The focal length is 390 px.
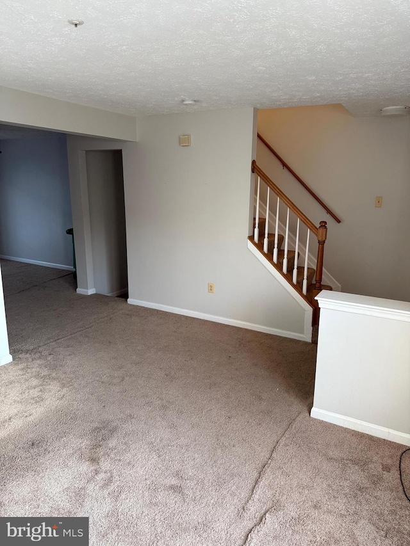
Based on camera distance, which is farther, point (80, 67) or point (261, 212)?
point (261, 212)

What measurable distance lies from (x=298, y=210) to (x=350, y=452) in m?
2.12

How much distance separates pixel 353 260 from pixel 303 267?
621 mm

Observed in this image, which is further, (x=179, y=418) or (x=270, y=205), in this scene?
(x=270, y=205)

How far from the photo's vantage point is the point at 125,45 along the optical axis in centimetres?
198

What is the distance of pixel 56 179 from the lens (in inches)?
259

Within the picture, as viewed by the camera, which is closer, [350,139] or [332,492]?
[332,492]

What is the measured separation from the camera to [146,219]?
448 centimetres

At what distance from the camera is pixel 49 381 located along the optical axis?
9.70 ft

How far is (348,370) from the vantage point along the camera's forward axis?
2.35 m

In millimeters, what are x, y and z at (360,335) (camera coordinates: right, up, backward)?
(917, -369, -2266)

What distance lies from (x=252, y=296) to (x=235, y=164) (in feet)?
4.39

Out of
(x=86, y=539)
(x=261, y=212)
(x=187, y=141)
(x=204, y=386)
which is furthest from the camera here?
(x=261, y=212)

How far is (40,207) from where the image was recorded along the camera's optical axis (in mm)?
6895

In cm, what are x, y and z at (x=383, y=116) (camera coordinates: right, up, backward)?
(176, 155, -380)

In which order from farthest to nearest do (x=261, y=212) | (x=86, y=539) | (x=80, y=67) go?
(x=261, y=212) > (x=80, y=67) > (x=86, y=539)

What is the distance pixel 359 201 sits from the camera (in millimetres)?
4211

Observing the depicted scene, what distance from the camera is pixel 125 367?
319 cm

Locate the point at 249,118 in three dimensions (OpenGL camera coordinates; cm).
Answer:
(42, 146, -362)

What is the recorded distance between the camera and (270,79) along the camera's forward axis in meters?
2.61

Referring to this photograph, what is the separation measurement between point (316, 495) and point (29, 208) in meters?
6.78

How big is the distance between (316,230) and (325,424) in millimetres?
1713

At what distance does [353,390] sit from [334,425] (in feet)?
0.88
